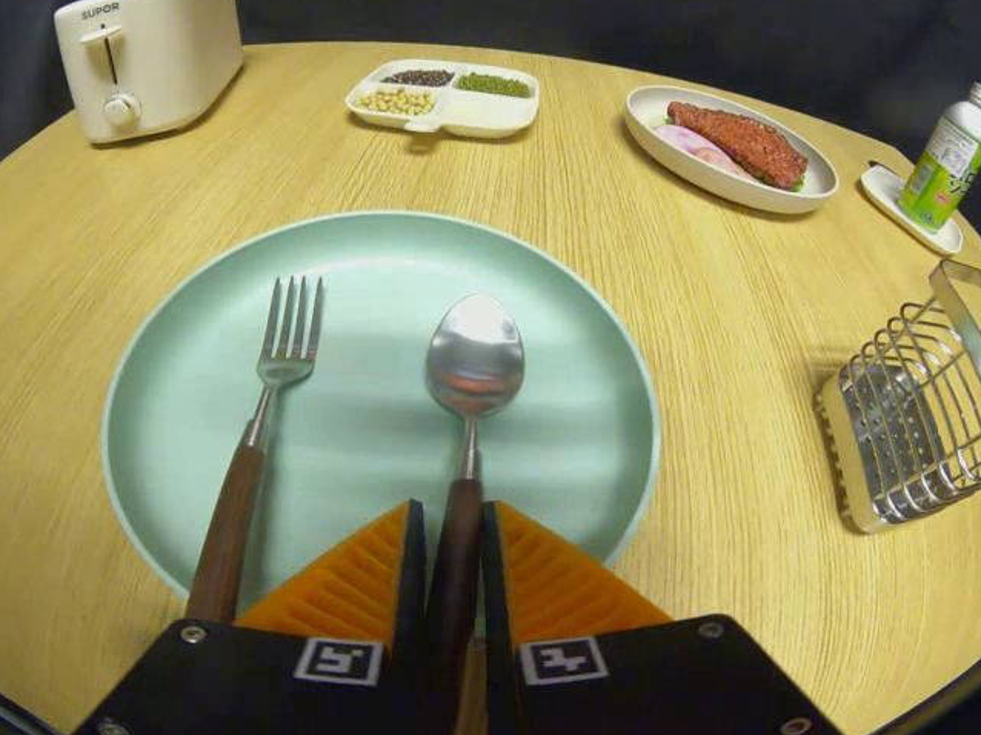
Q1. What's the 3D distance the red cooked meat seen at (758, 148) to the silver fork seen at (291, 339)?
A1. 39.5cm.

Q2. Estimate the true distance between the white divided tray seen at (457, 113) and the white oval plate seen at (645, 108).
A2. 17.8cm.

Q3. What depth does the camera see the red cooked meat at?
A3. 35.0cm.

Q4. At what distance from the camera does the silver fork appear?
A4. 20.0cm.

